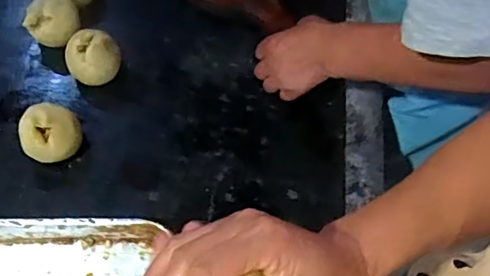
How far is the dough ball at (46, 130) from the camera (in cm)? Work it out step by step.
Edges: (17, 133), (83, 133)
Physical size ≈ 8.4 cm
Size in the image = 83 − 17 = 66 px
Focal length ≈ 520 px
Distance = focal length × physical size / size in the image = 520 × 8.4 / 66 = 66.2 cm
